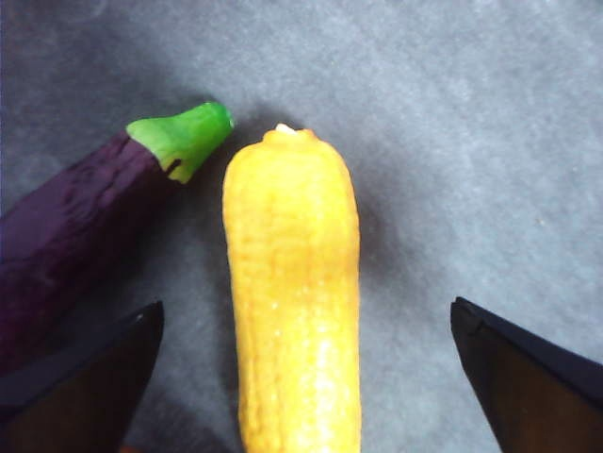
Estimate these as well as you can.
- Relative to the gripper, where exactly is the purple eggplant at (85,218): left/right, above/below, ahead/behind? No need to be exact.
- Left 69 millimetres, up 28 millimetres and forward 10 millimetres.
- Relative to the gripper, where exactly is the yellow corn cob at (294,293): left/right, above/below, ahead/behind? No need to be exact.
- Left 4 millimetres, up 9 millimetres and back 4 millimetres.
